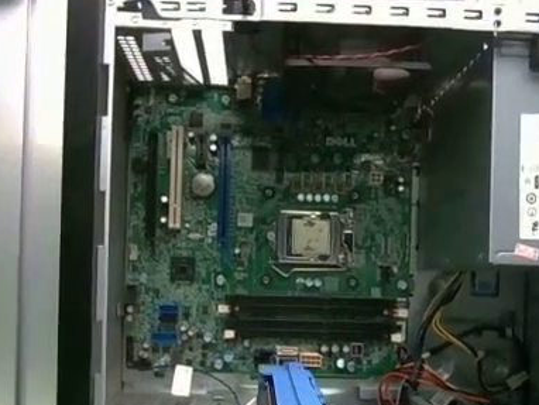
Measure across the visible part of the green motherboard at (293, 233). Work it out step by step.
True span ≈ 24.3 cm
Edge pixels: (128, 229), (409, 237)
Span in the image = sqrt((409 - 128)^2 + (237 - 229)^2) = 281 px
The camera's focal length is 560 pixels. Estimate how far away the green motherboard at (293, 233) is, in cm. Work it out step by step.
Depth = focal length * true span / span in the image = 560 * 24.3 / 281 = 48.4 cm
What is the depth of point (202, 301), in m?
0.48
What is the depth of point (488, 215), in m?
0.35
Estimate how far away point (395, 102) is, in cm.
40.9
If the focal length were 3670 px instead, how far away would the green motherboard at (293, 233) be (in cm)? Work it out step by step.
Depth = focal length * true span / span in the image = 3670 * 24.3 / 281 = 317.4 cm
